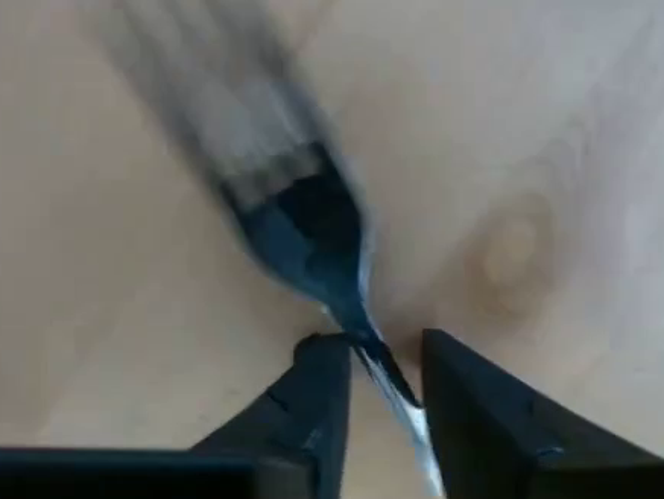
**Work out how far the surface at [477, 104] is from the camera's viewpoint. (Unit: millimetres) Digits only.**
86

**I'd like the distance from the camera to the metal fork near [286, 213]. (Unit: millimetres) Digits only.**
88

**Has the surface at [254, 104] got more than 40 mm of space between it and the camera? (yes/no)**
Yes.

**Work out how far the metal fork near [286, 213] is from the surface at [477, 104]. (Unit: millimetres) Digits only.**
38

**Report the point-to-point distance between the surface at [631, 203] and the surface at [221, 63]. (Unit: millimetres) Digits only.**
80

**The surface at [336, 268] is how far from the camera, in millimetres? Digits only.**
91

